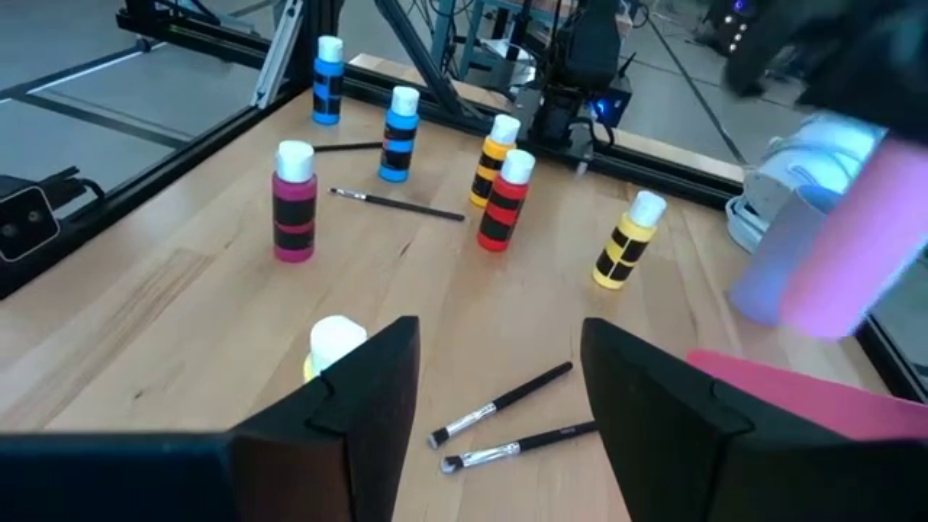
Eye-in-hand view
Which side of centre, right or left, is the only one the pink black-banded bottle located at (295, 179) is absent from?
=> right
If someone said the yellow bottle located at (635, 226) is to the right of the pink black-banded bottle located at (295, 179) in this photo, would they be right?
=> yes
